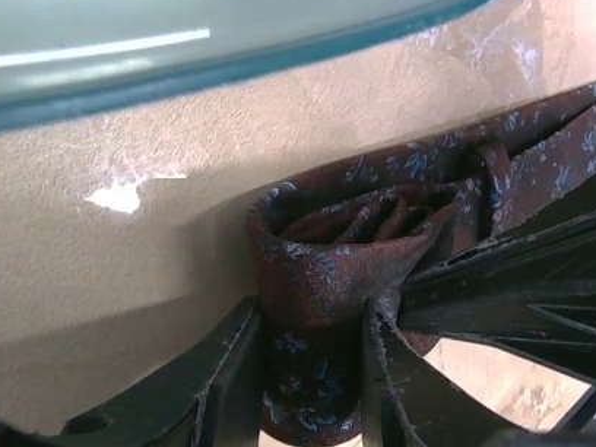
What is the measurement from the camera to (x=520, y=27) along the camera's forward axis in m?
0.227

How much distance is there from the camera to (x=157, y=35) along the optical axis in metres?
0.128

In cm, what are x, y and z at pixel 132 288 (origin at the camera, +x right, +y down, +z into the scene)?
(-3.9, 1.5, 13.8)

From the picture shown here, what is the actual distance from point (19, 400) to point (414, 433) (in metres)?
0.096

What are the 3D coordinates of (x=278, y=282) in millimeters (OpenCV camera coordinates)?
(-4, 13, 126)

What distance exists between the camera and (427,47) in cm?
19.0

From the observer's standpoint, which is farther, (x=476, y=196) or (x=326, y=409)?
(x=476, y=196)

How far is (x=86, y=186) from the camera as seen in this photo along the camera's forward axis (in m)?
0.126

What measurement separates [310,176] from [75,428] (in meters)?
0.103

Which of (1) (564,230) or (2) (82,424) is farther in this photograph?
(1) (564,230)

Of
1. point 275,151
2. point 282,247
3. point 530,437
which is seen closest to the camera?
point 530,437

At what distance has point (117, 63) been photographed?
0.407 ft

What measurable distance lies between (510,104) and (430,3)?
0.070 meters

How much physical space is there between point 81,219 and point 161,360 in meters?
0.043

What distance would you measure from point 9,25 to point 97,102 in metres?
0.021

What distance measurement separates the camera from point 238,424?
10.1 centimetres

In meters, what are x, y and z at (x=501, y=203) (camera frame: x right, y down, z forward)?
(0.074, -0.007, 0.202)

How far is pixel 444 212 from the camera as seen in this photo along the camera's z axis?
0.550ft

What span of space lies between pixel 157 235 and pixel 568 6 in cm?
21.8

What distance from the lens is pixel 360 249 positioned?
12.6 centimetres

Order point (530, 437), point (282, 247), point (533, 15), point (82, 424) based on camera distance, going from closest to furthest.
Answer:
point (530, 437), point (82, 424), point (282, 247), point (533, 15)

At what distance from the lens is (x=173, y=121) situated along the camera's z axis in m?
0.136

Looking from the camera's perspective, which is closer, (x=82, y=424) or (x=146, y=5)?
(x=82, y=424)
